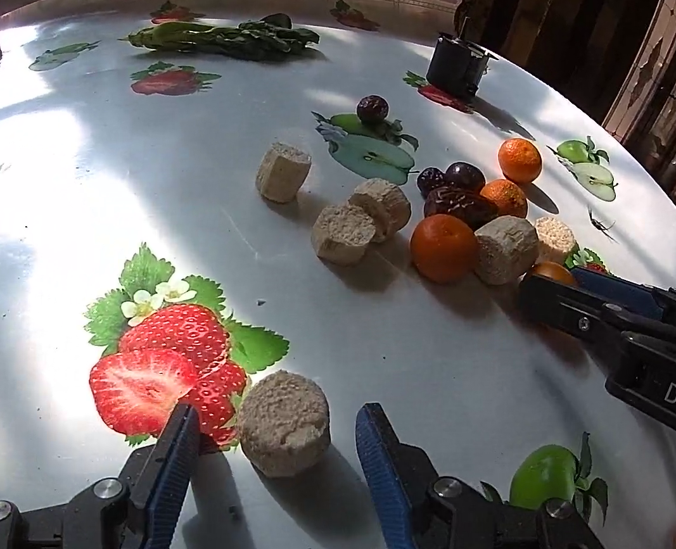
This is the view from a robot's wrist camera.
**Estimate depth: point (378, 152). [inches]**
9.8 inches.

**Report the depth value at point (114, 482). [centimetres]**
I'd say 6.6 centimetres.

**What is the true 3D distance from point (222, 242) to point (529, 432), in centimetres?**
Looks like 15.8 centimetres.

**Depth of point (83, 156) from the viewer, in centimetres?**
Close to 18.9 centimetres.

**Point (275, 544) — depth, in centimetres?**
9.6 centimetres from the camera.

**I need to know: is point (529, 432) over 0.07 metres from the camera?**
Yes.

